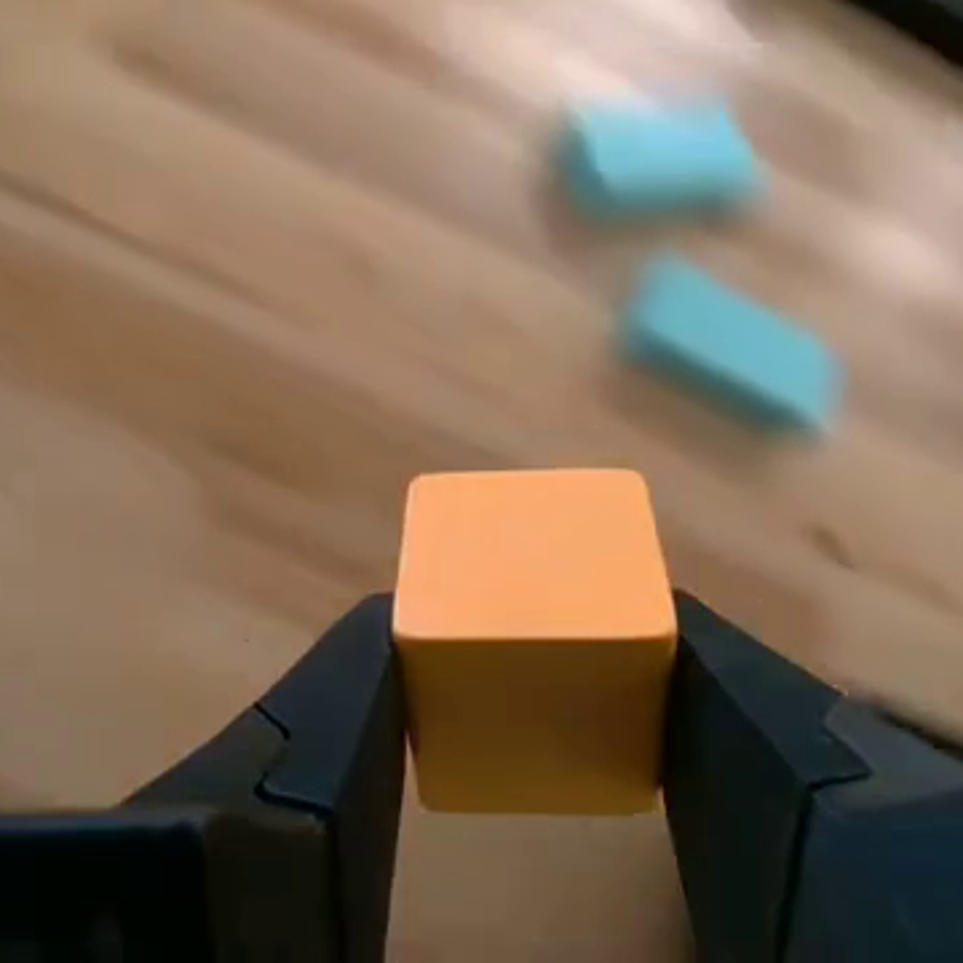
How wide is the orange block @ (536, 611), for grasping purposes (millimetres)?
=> 29 mm
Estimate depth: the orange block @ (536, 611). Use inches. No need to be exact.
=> 4 in
